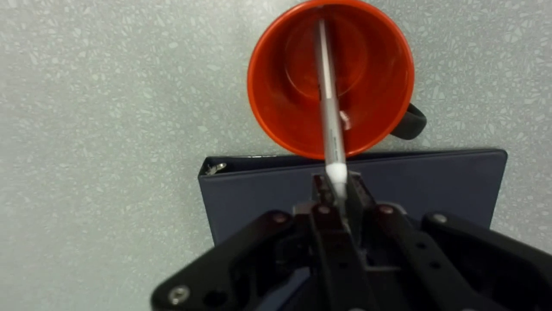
(1) Need depth of point [516, 26] from the camera. [mm]
Solution: 221
(2) Check whether the distance from the camera to point [513, 215] exceeds 500 millimetres. (Y/N)
Solution: N.
(3) depth of point [513, 165]
[mm]
Solution: 270
(4) I'd like the distance from the camera to point [237, 38]. [mm]
Solution: 244
(5) Can you tell how far point [265, 25] is from the camera in mm?
Solution: 238
(6) How far does the camera sit from point [186, 85] in mm?
Solution: 266
